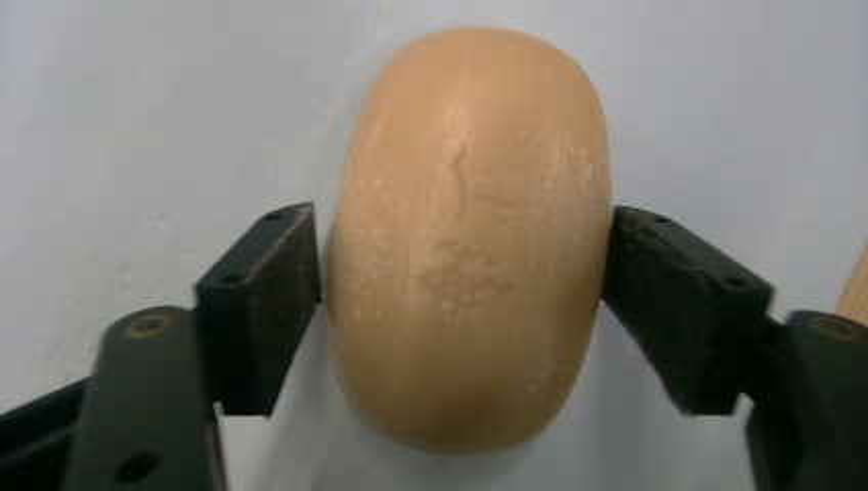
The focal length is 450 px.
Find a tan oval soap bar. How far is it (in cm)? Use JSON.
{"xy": [471, 234], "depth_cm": 8.1}
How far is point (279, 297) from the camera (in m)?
0.079
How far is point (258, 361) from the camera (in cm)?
7.2
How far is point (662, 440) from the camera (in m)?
0.112
